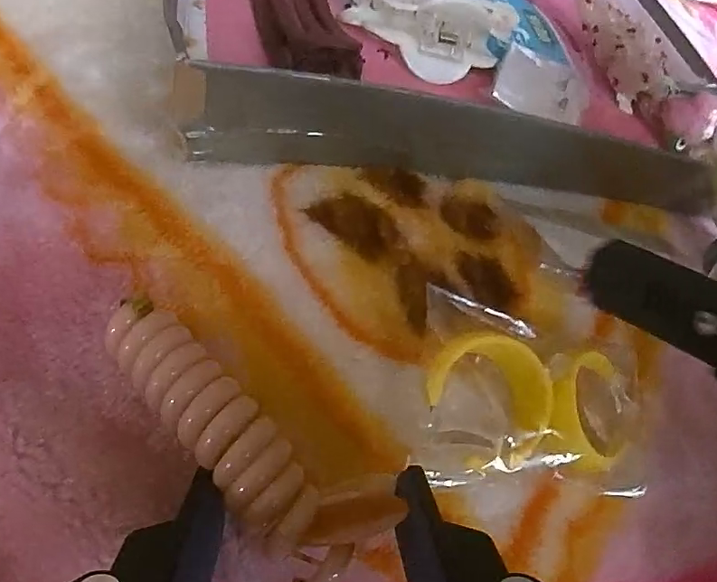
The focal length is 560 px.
**Give me the direct distance from pixel <244, 228> to pixel <593, 458>. I need it in cm. Roughly is fine. Just the number.**
12

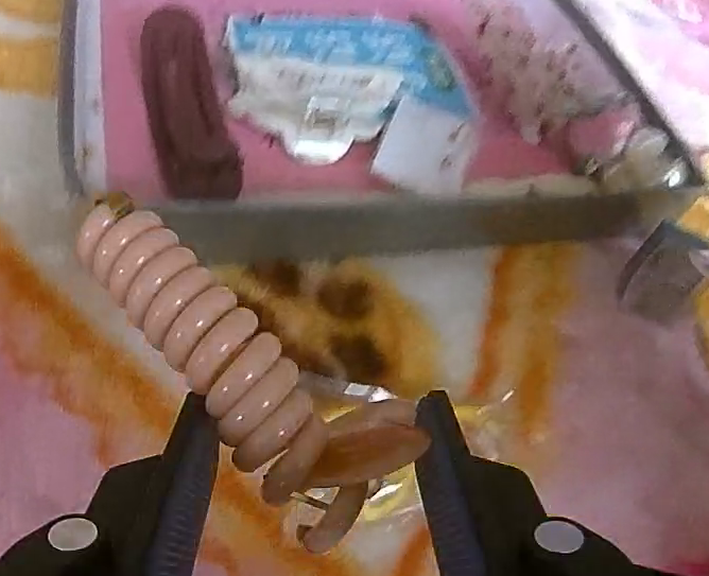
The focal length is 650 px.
**Give me the direct distance from pixel <70, 116> to pixel <174, 115>. I need it in cm. Roughly is fine. Just the number.**
6

